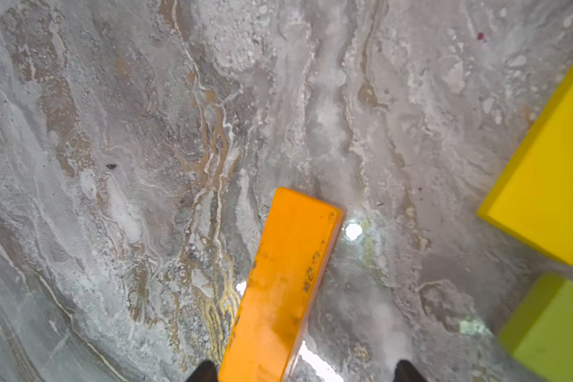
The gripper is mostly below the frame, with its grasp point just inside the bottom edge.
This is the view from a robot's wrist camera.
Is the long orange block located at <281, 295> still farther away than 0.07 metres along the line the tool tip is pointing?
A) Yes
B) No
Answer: B)
